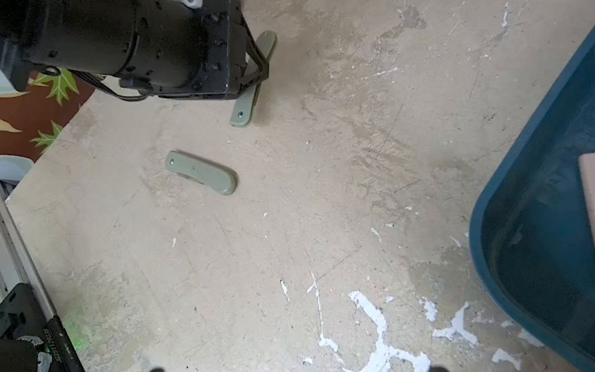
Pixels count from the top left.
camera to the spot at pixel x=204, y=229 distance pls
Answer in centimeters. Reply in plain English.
Along the camera's viewing axis, the spot at pixel x=204, y=229 is 35.2 centimeters out.
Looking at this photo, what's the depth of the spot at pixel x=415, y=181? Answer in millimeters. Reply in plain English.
From the lens, the spot at pixel x=415, y=181 is about 292 millimeters away.
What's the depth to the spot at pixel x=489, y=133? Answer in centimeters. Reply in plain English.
The spot at pixel x=489, y=133 lies at roughly 28.5 centimeters from the camera.
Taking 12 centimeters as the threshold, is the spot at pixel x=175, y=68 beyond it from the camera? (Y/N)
Y
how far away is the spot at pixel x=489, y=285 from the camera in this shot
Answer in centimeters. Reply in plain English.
The spot at pixel x=489, y=285 is at a depth of 18.9 centimeters.
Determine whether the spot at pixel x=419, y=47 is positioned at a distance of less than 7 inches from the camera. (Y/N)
N
